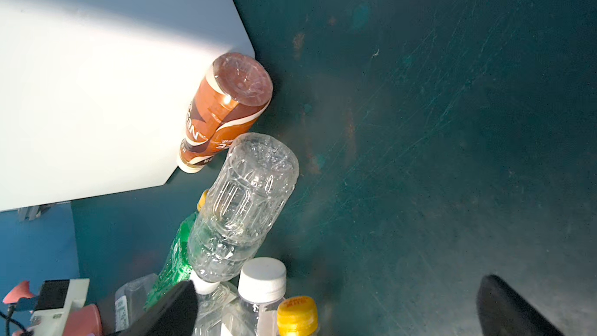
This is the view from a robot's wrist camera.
The arm's lateral step to align the jaws with the brown bottle at column 232, row 98 is 0.075 m left.
Along where the gripper points, the separation between its tips and the brown bottle at column 232, row 98 is 0.164 m.
